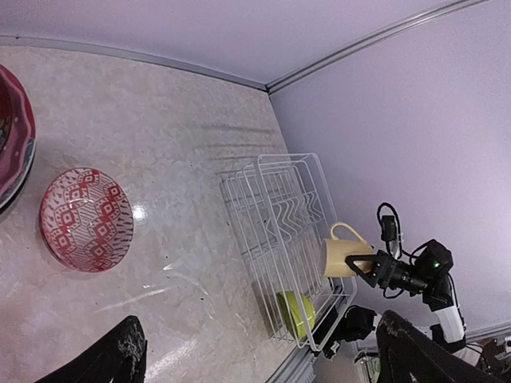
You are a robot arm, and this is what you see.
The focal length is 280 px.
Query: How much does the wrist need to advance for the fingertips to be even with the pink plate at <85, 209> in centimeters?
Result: 20.5 cm more.
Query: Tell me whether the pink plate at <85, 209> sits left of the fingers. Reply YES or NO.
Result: YES.
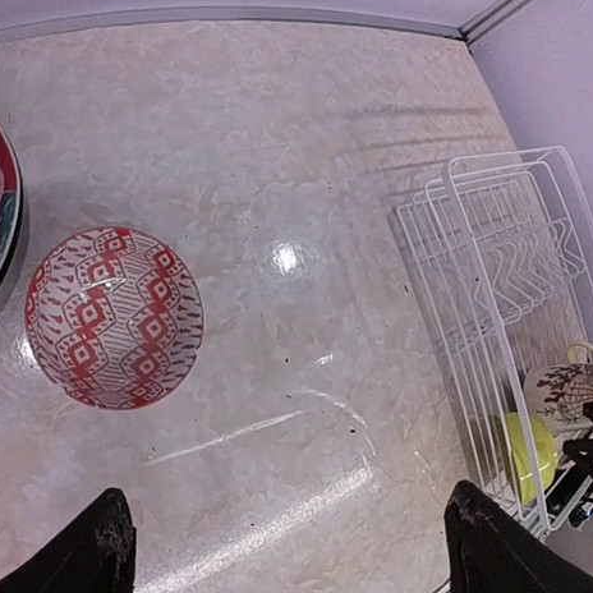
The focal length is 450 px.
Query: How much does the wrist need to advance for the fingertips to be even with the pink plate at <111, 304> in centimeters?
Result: 21.0 cm more.
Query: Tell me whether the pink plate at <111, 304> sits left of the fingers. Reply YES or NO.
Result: YES.
